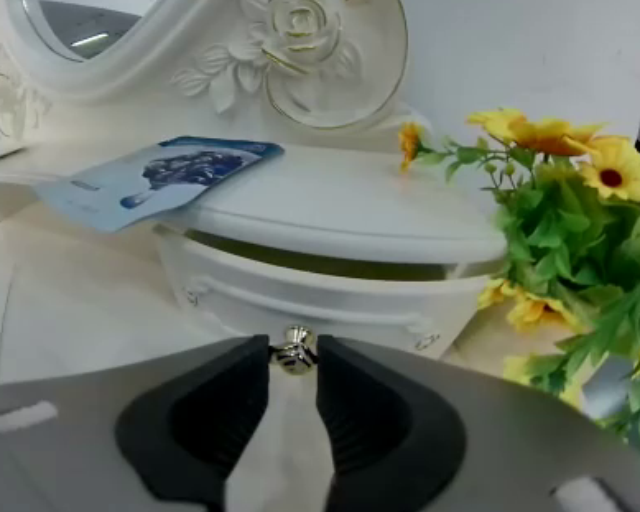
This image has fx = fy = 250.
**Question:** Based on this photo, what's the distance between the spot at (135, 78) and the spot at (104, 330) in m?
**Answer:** ~0.229 m

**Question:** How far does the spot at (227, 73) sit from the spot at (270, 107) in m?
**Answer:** 0.051 m or so.

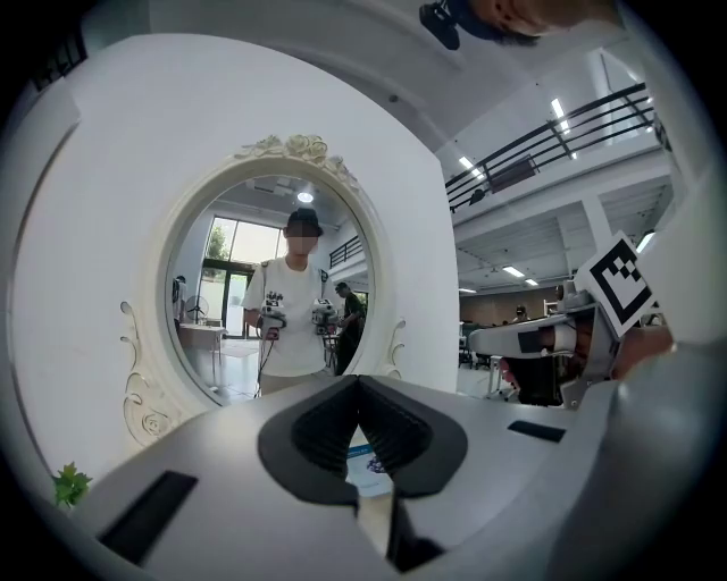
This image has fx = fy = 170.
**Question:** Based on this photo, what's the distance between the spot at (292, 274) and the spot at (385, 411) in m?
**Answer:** ~0.327 m

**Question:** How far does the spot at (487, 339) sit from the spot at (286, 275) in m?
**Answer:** 0.351 m or so.

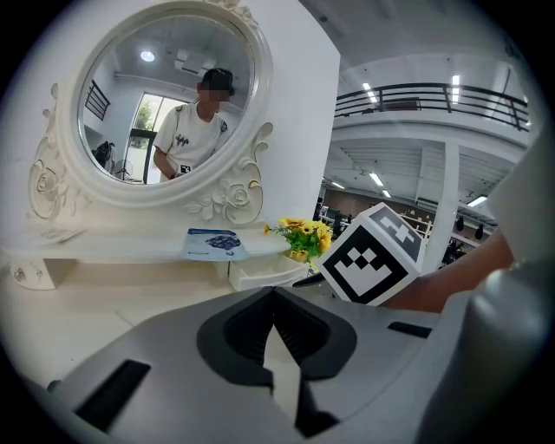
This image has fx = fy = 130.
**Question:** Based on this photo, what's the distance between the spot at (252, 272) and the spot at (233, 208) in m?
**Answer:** ~0.175 m

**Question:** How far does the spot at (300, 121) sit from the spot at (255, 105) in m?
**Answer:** 0.218 m or so.

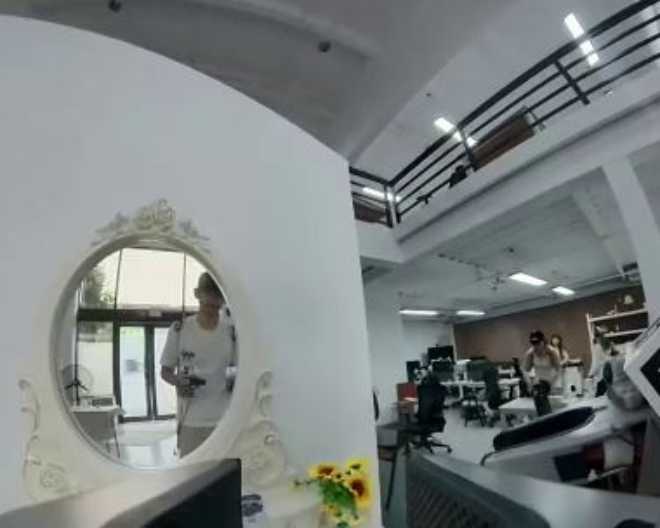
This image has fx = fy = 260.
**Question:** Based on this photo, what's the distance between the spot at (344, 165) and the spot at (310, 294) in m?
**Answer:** ~0.650 m

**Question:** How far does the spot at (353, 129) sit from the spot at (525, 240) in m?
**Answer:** 3.349 m or so.

